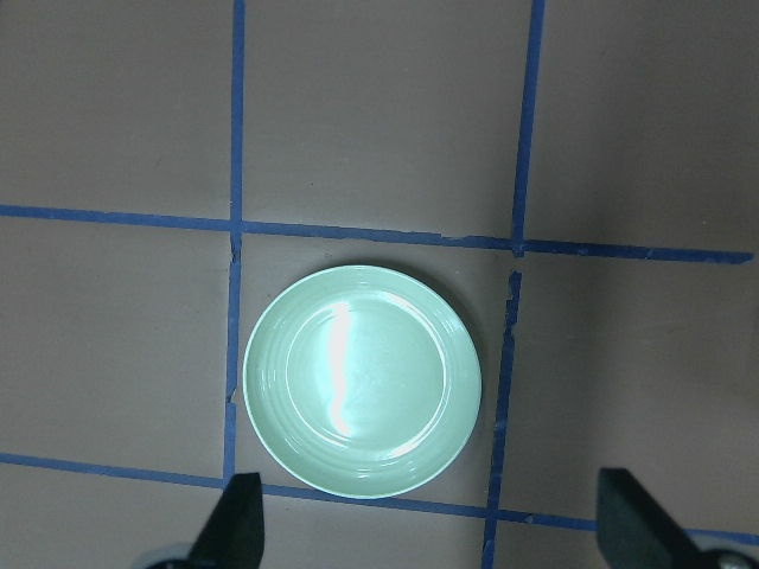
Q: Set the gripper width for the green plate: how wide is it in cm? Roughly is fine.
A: 21
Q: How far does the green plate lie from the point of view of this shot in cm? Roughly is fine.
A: 48
